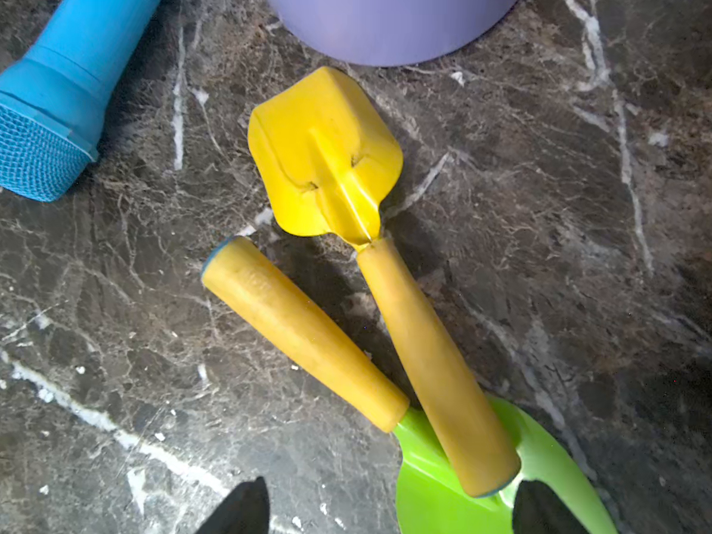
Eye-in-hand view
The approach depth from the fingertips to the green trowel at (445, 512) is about 1.8 in.
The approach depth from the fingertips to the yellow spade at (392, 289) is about 3.2 in.
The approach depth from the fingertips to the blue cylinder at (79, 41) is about 6.3 in.
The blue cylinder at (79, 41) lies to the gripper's left.
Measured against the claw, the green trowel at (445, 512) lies right.
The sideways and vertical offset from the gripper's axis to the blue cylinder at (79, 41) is 6.0 in to the left and 3.7 in up.
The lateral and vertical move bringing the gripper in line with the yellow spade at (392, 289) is 0.1 in to the right and 0.3 in up.
